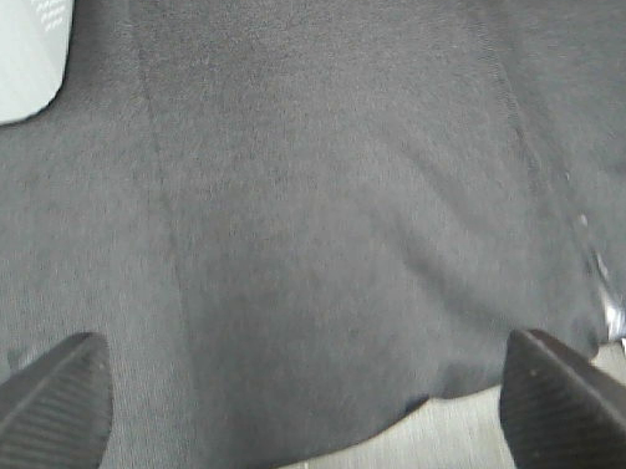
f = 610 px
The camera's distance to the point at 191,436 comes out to 38.0 cm.
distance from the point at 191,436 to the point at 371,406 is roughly 11.4 cm
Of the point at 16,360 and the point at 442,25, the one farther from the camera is the point at 442,25.
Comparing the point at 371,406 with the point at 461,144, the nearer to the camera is the point at 371,406.
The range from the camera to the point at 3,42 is 36.3 cm.
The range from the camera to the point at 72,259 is 41.1 cm.
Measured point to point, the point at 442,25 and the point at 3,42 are 33.6 cm apart.
